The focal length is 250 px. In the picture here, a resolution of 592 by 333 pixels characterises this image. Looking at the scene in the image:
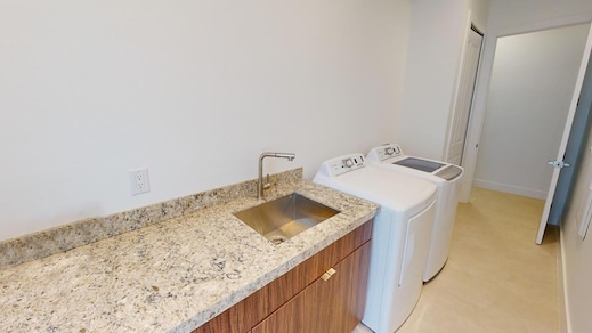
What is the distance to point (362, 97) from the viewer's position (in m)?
2.14

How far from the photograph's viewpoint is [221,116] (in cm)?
120

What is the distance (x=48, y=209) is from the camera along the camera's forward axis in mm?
793

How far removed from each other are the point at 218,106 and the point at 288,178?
0.68 meters

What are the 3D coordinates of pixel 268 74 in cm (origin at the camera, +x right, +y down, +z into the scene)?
(-17, -53, 136)

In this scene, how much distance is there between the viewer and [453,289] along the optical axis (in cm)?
209

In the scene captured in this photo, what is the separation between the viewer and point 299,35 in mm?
1478

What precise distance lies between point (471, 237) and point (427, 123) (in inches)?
50.1

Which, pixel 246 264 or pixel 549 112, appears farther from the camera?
pixel 549 112

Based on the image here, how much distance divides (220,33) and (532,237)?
355cm

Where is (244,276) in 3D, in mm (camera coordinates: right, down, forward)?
(-174, 351, 803)

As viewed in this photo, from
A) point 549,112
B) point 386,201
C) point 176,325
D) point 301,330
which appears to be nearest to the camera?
point 176,325

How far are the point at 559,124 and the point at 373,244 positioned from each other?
381 centimetres

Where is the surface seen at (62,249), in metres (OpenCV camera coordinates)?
(-0.87, 0.30, 0.83)

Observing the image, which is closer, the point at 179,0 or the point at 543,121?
the point at 179,0

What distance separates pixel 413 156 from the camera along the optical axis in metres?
2.60

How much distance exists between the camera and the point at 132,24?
2.76ft

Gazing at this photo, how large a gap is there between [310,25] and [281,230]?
51.1 inches

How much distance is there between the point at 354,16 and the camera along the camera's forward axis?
183 centimetres

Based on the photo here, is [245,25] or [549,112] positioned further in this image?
[549,112]

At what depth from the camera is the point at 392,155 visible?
2.39 meters

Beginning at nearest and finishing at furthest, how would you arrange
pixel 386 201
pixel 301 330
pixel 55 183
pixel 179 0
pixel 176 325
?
pixel 176 325, pixel 55 183, pixel 179 0, pixel 301 330, pixel 386 201

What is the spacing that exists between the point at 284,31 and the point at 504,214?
354cm
